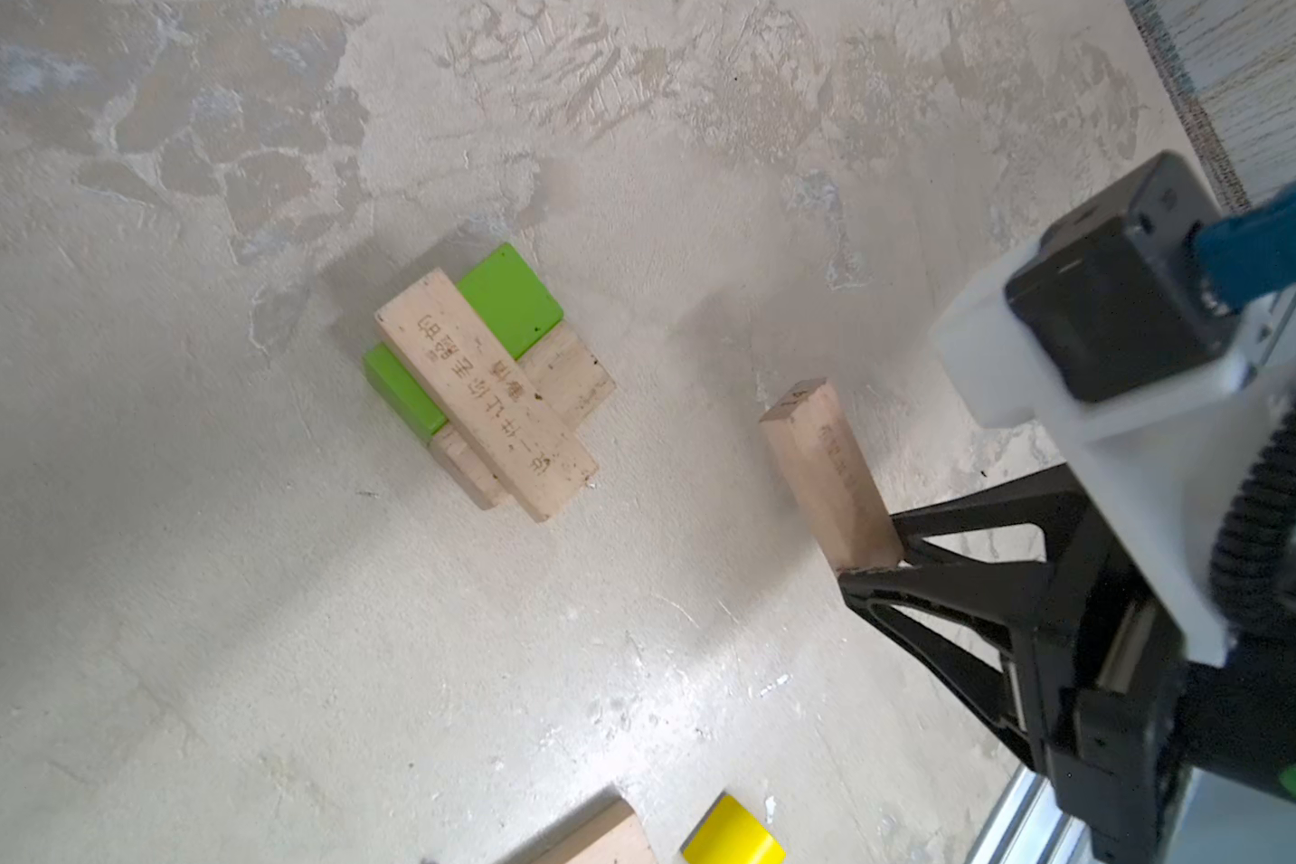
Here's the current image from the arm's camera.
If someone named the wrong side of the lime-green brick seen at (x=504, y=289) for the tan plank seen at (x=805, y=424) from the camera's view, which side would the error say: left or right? Left.
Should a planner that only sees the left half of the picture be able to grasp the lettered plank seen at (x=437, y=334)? Yes.
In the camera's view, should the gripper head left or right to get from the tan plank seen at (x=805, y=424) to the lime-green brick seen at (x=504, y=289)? Left.
